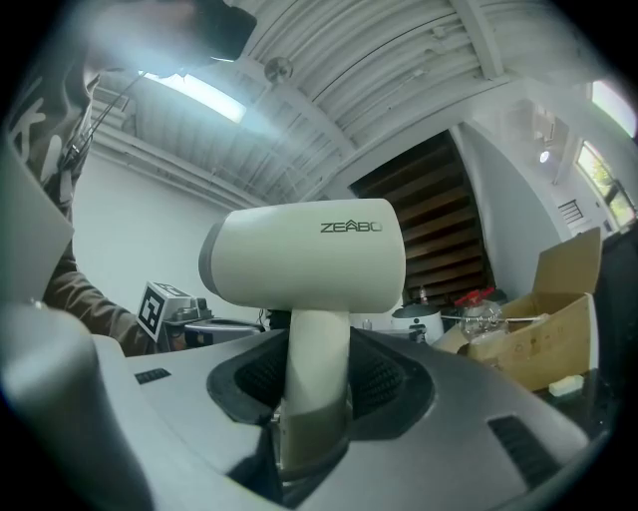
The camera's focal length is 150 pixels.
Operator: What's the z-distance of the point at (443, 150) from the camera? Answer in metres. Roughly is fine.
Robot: The camera is separated from the point at (443, 150) by 1.09 m.
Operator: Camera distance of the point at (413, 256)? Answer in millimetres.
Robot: Looking through the camera, the point at (413, 256) is about 1887 mm away.
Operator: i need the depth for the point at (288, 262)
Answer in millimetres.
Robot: From where the picture was taken, the point at (288, 262) is about 82 mm away.
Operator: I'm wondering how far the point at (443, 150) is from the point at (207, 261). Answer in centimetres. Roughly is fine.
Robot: In the real scene, the point at (207, 261) and the point at (443, 150) are separated by 196 cm, point to point.
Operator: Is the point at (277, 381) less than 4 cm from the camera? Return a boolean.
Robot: false
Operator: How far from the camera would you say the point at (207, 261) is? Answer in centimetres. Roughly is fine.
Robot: The estimated depth of the point at (207, 261) from the camera is 9 cm.
